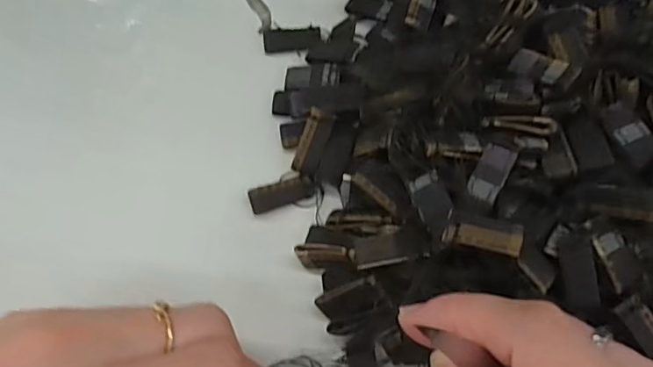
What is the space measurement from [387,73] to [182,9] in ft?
0.302

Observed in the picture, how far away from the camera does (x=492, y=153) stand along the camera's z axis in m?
0.171

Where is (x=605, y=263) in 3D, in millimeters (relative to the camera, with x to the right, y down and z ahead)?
(87, 25, 169)

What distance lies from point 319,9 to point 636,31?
0.122 m

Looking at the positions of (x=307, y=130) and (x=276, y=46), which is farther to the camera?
(x=276, y=46)

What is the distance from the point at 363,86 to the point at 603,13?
93 millimetres

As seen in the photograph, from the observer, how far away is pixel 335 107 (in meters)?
0.200

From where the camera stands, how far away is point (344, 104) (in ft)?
0.658

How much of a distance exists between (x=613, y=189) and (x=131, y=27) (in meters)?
0.187

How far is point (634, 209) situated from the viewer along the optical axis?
0.532ft

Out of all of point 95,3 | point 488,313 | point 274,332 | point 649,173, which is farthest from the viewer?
point 95,3

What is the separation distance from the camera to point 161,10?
0.225 metres

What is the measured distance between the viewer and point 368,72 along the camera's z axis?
20.6 cm

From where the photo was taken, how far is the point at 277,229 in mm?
200

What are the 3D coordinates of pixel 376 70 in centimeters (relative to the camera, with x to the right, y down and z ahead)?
(1.9, -4.3, 20.6)

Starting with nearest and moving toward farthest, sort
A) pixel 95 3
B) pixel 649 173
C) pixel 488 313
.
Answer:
1. pixel 488 313
2. pixel 649 173
3. pixel 95 3

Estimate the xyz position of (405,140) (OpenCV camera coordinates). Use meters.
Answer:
(0.027, -0.015, 0.184)

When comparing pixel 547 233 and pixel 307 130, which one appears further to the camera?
pixel 307 130

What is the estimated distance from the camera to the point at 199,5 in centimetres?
23.0

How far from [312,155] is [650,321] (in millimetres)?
123

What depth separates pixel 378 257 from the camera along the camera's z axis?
0.568ft

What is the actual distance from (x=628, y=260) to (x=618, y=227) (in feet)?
0.035

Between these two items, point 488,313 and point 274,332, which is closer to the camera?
point 488,313
